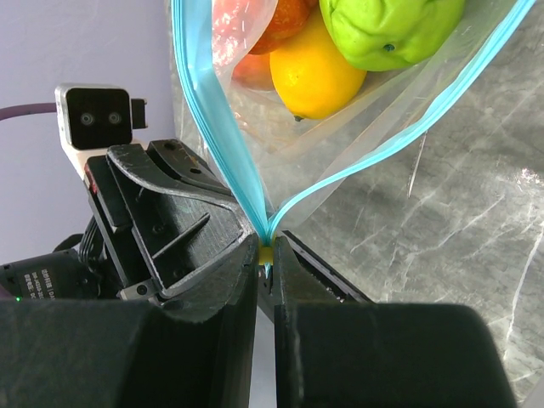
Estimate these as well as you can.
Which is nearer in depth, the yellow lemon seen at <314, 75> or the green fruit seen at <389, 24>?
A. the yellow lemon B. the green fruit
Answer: B
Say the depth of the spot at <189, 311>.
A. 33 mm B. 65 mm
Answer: B
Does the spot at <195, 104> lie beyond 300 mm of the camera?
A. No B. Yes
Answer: A
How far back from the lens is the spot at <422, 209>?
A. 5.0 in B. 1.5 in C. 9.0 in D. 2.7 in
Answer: C
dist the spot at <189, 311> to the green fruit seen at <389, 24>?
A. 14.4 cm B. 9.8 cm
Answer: A
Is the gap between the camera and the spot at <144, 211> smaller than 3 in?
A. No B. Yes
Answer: A
